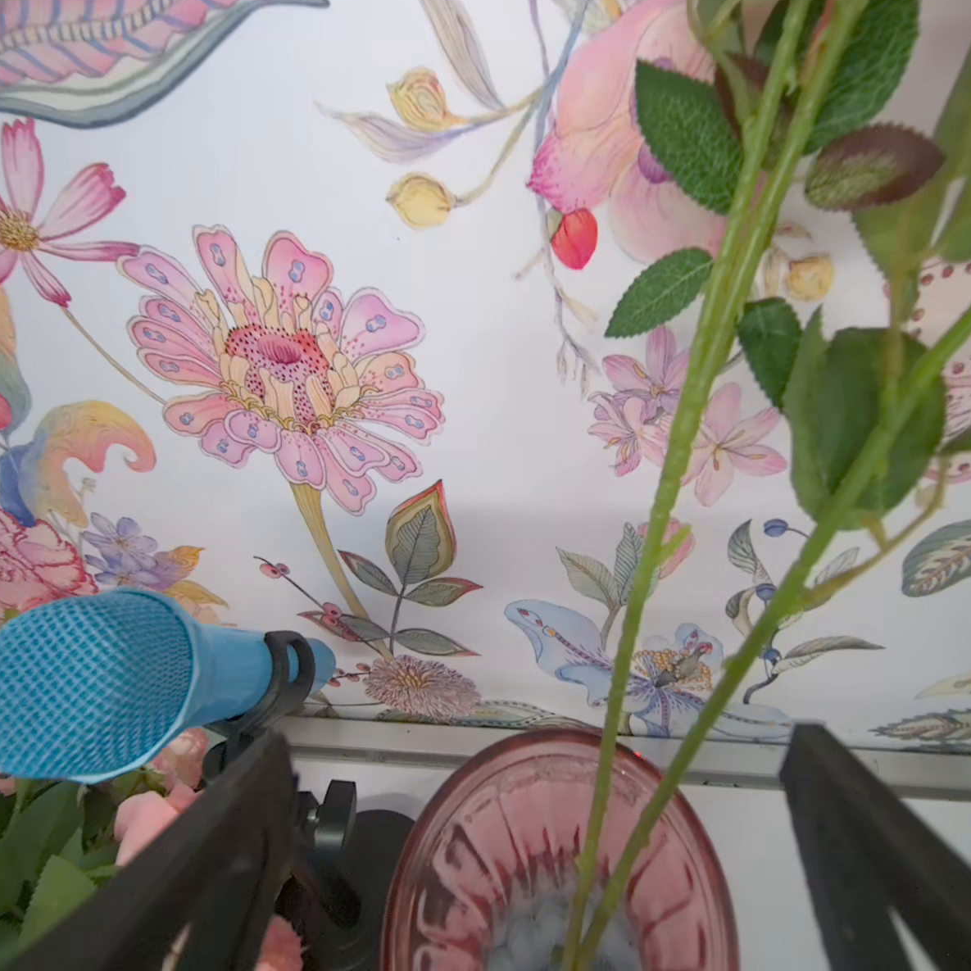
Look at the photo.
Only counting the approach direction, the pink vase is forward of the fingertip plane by 0.043 m.
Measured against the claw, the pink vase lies left.
